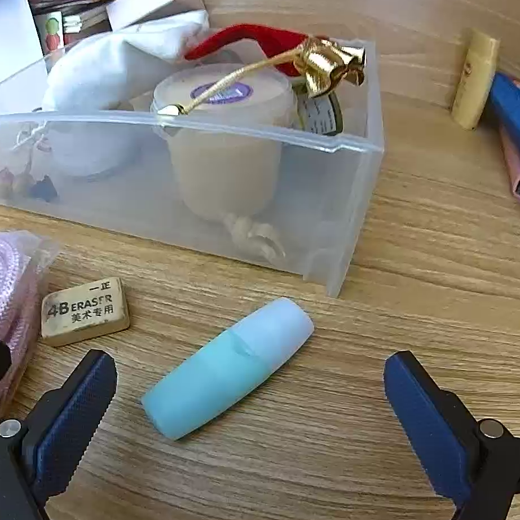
Q: How wide does the teal tube at pixel <228, 365> measure, in millimeters? Answer in JSON.
A: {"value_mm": 24}
Q: Please identify which of the small yellow tube at pixel <474, 78> and the teal tube at pixel <228, 365> is nearest the camera. Answer in JSON.
A: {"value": "teal tube"}
Q: Which one is more in the foreground, the cream jar at pixel <225, 140> or the red pouch at pixel <279, 43>? Answer in JSON.
A: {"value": "cream jar"}
